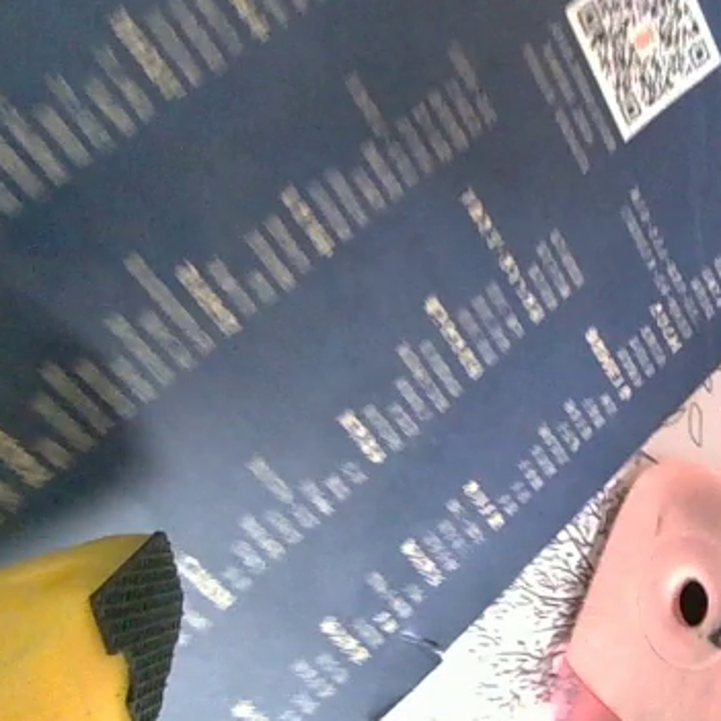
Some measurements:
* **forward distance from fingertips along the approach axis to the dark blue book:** 42 mm
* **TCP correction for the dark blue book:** Left 24 mm; up 36 mm
